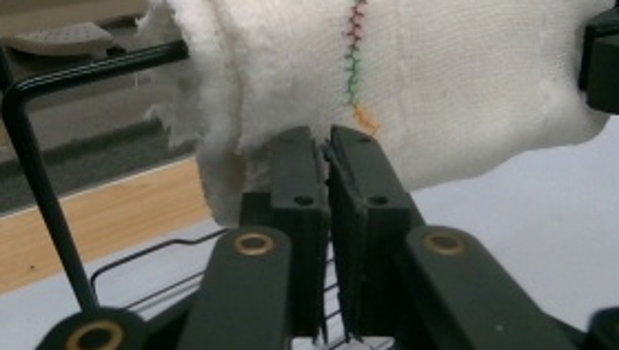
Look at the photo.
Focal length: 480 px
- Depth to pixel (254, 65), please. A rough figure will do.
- Maybe 9 cm.
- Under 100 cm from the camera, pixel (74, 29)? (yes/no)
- No.
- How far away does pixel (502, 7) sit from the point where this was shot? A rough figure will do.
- Roughly 15 cm.
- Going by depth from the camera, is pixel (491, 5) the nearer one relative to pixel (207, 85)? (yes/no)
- No.
